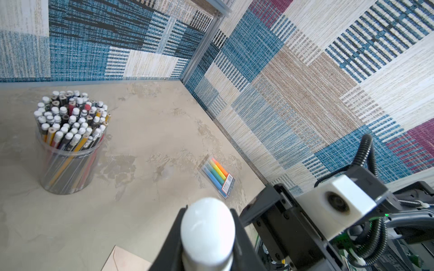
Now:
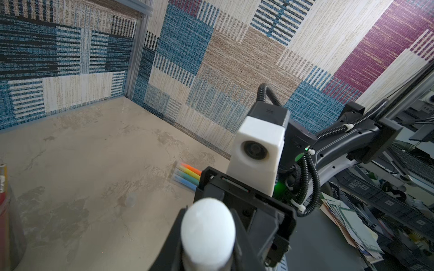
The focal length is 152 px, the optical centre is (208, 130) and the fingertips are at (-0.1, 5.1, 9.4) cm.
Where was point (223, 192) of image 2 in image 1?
[271, 204]
